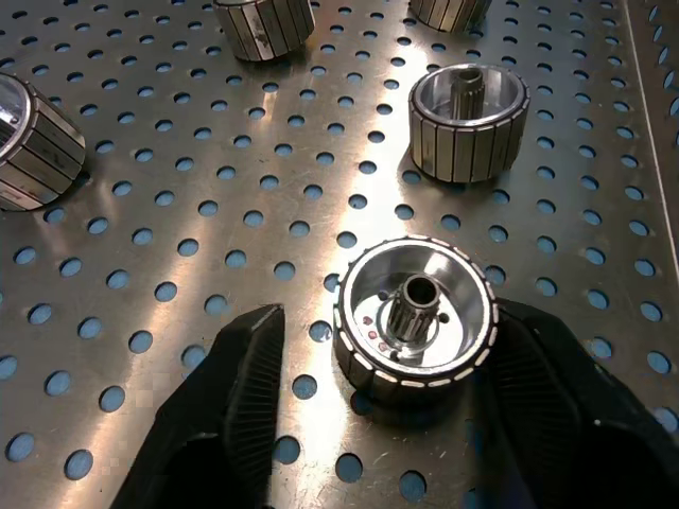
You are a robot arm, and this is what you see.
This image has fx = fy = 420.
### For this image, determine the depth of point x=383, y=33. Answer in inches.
6.6 inches

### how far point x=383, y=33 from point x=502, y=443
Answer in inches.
6.1 inches

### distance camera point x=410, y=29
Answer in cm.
17.0 centimetres

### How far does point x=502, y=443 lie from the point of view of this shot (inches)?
3.8 inches

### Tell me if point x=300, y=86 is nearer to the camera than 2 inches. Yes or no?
no

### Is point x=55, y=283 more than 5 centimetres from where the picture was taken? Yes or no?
yes

